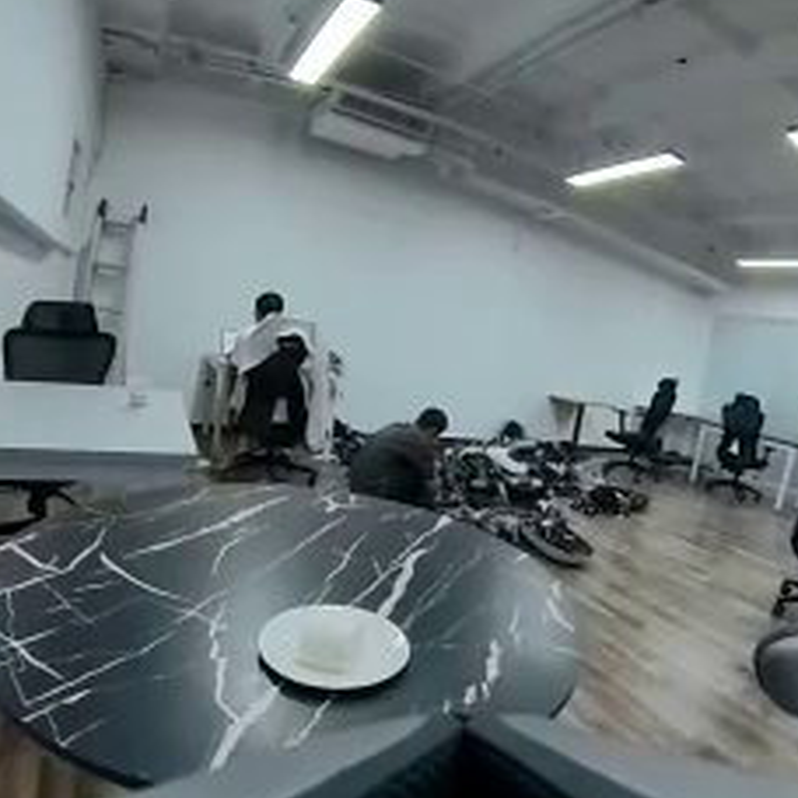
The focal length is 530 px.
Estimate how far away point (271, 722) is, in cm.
40.3
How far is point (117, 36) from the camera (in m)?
2.865
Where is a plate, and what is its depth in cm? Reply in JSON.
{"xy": [292, 659], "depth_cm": 48.2}
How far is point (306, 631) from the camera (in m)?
0.510
